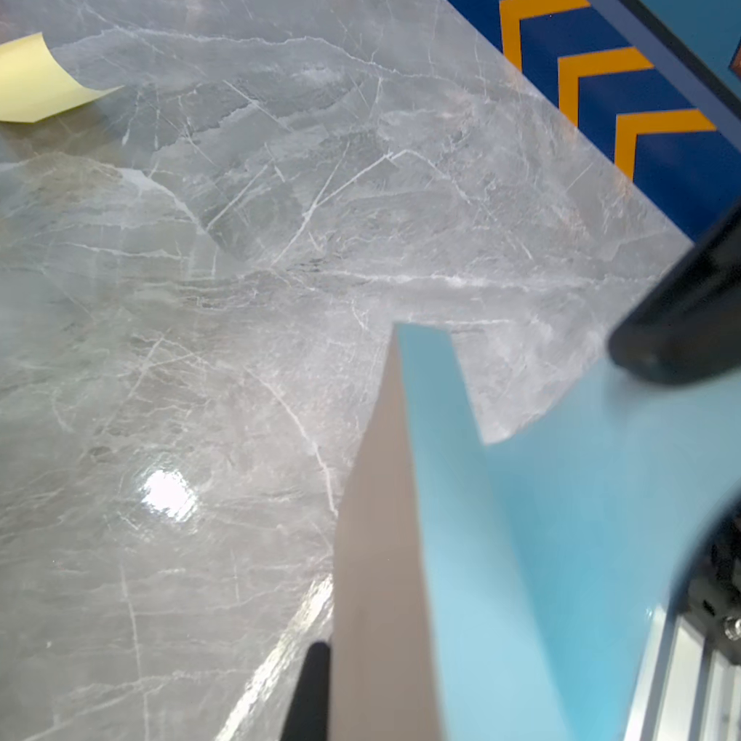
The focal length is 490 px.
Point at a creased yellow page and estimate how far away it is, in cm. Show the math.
Position in the image: (9, 79)
Endpoints: (19, 38), (47, 117)
Apparent size = √((47 − 19)² + (117 − 38)²) = 84 px
Actual size ≈ 4.4 cm
Depth = focal length × actual size ÷ apparent size = 490 × 4.4 ÷ 84 = 25.7 cm
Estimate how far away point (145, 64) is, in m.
0.292
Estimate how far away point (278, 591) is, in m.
0.212
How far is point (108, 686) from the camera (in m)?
0.178
